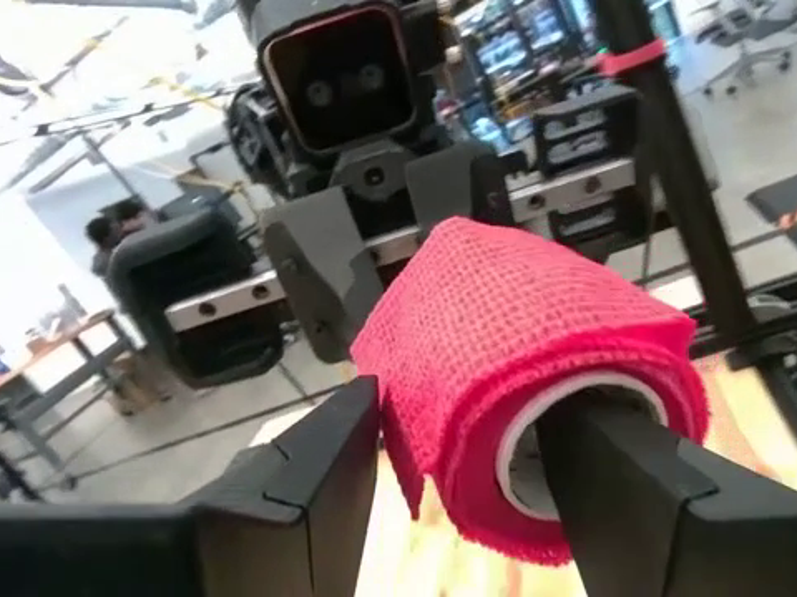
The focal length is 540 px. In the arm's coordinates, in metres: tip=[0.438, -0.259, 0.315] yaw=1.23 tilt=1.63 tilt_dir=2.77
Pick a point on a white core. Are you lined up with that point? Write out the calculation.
White core: pixel (530, 451)
Going straight down, the gripper lands at: (464, 397)
Error right in the picture ≈ 0.009 m
Error up in the picture ≈ -0.018 m
Picture right, in the arm's axes = (cos(yaw), sin(yaw)) = (cos(1.23), sin(1.23)) = (0.334, 0.942)
Picture up, in the arm's axes = (-sin(yaw), cos(yaw)) = (-0.942, 0.334)
Move = error right · picture right + error up · picture up = 0.009 · (0.334, 0.942) + (-0.018) · (-0.942, 0.334) = (0.020, 0.002) m
New position = tip + move = (0.438, -0.259) + (0.020, 0.002) = (0.458, -0.257) m
Length of the move = √(0.020² + 0.002²) = 0.02010 m
Lined up (within 0.02 m)? 0.02010 ≥ 0.02, so no
